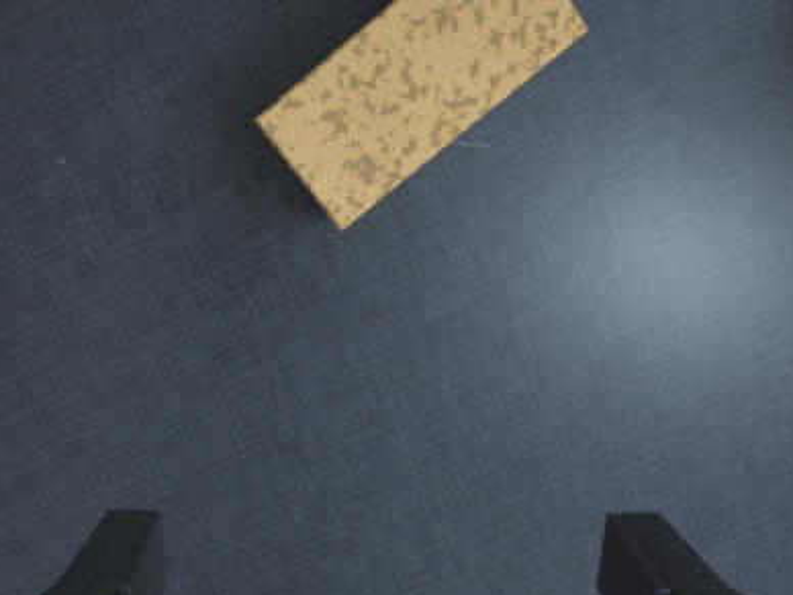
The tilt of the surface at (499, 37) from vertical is 90°.
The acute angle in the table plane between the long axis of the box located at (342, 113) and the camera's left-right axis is 37°.
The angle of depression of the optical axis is 74°.
